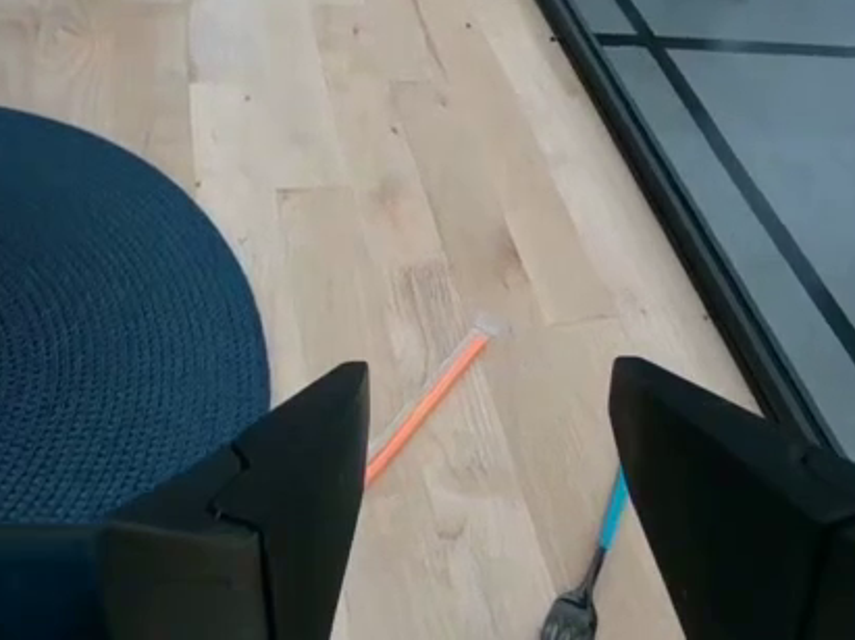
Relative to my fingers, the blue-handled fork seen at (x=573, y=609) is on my right.
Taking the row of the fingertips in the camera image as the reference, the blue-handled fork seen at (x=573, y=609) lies below it.
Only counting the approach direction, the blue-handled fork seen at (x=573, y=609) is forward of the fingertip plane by 13 cm.
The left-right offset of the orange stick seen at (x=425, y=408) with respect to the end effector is 1 cm left.
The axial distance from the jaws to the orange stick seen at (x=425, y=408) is 20 cm.
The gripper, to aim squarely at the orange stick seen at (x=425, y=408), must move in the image down.
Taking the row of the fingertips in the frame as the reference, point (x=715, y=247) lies above it.
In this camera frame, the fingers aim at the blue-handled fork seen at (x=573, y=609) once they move down.
